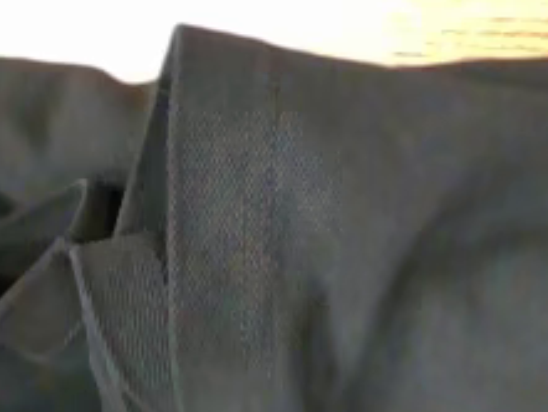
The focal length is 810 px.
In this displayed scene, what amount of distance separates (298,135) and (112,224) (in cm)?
5.3

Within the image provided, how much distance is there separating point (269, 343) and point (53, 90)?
0.09 metres

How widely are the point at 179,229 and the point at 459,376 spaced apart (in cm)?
7.7

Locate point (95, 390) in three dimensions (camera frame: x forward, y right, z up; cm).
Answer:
(20.8, -4.6, -4.8)

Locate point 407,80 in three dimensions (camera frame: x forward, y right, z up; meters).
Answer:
(0.194, 0.032, 0.030)

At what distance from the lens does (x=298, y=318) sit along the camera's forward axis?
204 mm

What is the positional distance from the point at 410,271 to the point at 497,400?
37mm

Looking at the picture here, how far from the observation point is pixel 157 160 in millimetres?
207

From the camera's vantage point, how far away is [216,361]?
208mm

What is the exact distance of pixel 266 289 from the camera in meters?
0.20

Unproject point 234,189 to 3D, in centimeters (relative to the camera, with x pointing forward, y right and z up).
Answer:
(20.4, -1.0, 0.4)

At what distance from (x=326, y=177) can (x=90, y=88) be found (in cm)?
6.5

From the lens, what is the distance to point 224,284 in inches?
8.09

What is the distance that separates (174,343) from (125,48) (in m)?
0.09

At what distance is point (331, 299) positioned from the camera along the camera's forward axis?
20.2cm

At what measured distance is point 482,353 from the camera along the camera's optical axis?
19.3cm

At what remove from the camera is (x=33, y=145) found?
0.20m

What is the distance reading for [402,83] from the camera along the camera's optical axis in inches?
7.66
